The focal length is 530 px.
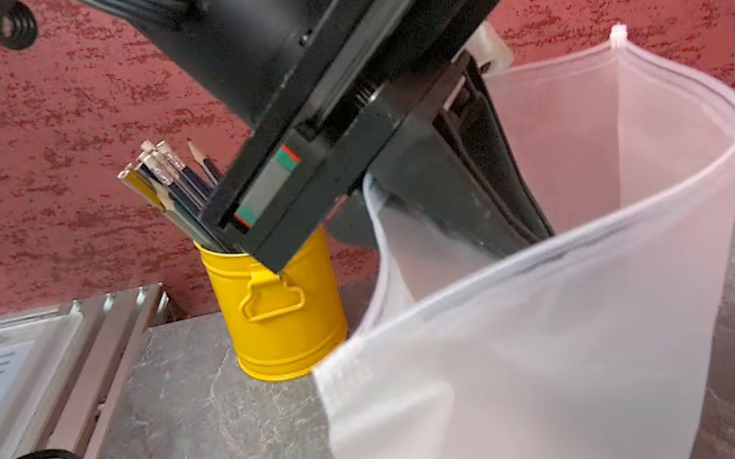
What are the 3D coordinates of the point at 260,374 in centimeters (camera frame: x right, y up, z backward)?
(-7.9, -10.9, -45.7)

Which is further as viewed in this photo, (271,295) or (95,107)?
(95,107)

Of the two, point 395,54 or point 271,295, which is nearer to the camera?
point 395,54

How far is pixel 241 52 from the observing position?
142 millimetres

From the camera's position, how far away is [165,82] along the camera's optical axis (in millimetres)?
523

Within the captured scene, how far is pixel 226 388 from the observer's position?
0.46 meters

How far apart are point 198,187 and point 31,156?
221 millimetres

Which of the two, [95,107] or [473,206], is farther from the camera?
[95,107]

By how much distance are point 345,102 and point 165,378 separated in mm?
406

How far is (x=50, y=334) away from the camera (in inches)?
22.35

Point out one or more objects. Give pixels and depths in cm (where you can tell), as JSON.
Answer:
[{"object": "bag", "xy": [526, 435]}, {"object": "cup", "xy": [281, 313], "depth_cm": 42.1}]

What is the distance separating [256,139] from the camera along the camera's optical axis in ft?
0.48

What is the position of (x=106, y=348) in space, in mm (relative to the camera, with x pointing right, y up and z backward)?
(-221, -100, -541)

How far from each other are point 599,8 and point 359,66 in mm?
484

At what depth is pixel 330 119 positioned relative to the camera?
0.14 meters

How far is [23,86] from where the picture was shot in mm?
520

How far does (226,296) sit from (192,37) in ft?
0.98

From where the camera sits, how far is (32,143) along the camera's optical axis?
542 millimetres
